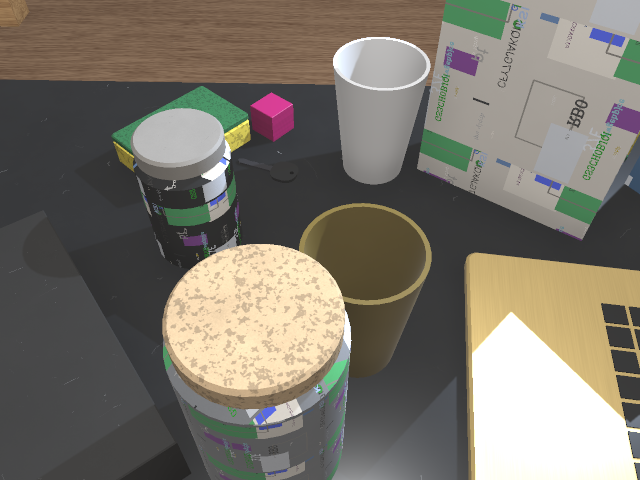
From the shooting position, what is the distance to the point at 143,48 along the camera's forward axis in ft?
7.195

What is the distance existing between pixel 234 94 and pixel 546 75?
12.59 inches

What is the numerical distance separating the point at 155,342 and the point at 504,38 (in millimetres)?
321

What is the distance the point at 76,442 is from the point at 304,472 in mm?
124

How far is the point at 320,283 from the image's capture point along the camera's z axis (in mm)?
256

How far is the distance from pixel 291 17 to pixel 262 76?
433mm

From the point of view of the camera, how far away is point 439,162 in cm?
50.2

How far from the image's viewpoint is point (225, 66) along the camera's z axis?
6.934ft

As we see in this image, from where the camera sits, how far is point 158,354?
0.398 meters

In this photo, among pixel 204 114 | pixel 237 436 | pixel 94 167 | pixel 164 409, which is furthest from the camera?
pixel 94 167

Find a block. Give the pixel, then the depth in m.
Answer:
[272, 116], 0.528 m

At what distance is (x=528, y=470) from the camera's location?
33.5 cm

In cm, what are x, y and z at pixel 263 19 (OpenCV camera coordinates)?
(-22.9, -89.4, 233.9)

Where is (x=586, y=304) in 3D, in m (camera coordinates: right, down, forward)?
(0.190, 0.046, 0.412)

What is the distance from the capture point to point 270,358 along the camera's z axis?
0.231 m

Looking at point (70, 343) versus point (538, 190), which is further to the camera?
point (538, 190)

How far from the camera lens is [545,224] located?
18.78 inches

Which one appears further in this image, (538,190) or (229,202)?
(538,190)
